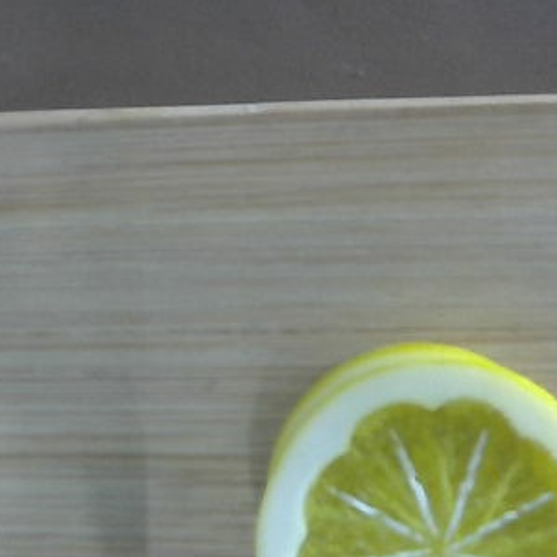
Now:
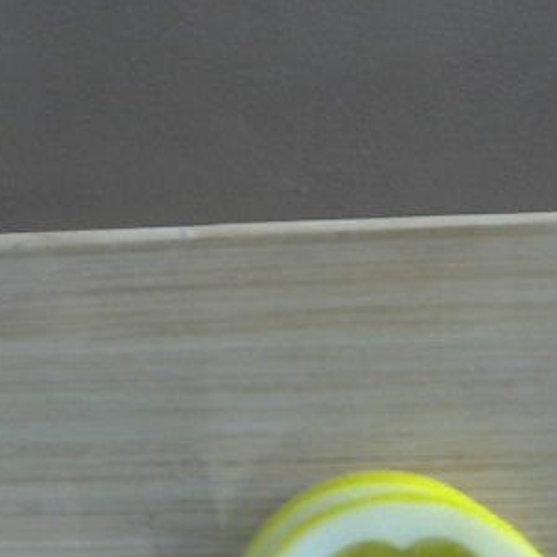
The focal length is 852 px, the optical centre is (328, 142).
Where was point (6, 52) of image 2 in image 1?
out of view
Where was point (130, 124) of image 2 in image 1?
[187, 7]
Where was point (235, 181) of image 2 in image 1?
[292, 65]
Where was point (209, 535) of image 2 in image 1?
[269, 400]
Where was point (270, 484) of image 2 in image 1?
[329, 351]
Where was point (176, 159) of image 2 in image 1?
[233, 42]
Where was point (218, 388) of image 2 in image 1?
[279, 259]
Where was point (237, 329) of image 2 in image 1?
[297, 202]
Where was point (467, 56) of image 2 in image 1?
out of view
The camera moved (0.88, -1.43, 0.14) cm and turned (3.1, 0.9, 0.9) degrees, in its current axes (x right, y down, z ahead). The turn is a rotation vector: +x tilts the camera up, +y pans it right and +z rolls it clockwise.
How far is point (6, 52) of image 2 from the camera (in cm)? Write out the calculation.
In image 1: out of view, so can't triangulate
Depth by eye ~ 18.2 cm
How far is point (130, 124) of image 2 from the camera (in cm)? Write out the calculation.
In image 1: (187, 7)
Lens distortion: small
Without the rotation = (187, 7) rotated by (-3.1, -0.9, -0.9) degrees = (173, 56)
Shift in y = 56 - 124 = -68 px
Pixels from centre = 56 - 142 = -86 px
Depth = (focal length * move down - pixels from centre * move ahead) / shift = (852 * (-1.43) - (-86) * 0.14) / (-68) = (-1218.36 - (-12.04)) / (-68) = -1206.32 / (-68) = 17.7 cm
